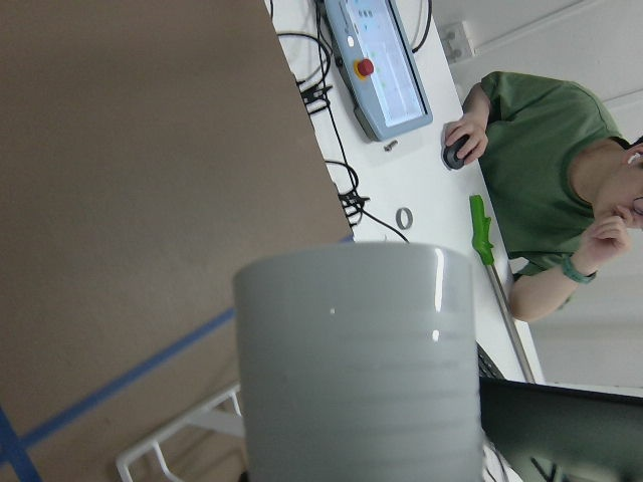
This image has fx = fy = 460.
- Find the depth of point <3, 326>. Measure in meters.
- About 0.304 meters.
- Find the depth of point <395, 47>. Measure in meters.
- About 0.882 meters.
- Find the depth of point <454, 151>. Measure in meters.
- About 1.014 meters.
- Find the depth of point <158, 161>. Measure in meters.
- About 0.404 meters.
